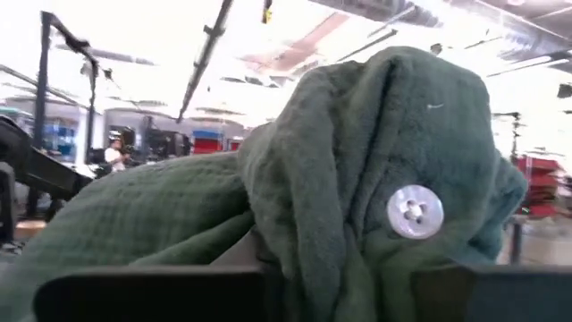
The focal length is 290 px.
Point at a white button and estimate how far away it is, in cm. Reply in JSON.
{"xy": [413, 212], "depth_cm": 7.3}
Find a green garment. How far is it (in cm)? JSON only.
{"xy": [304, 250], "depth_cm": 6.7}
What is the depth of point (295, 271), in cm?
6.7
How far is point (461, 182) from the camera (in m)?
0.08
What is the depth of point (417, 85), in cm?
7.7
